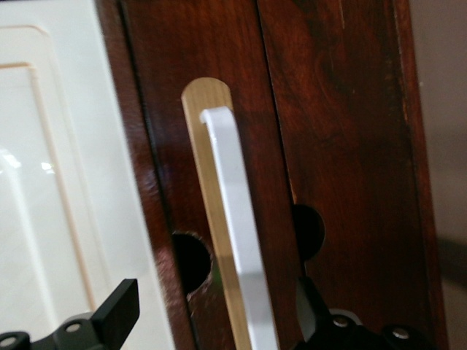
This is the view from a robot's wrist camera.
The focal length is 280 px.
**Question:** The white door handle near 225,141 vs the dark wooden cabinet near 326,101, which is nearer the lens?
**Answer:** The white door handle

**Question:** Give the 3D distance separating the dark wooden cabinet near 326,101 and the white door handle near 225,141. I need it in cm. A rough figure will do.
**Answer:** 8 cm

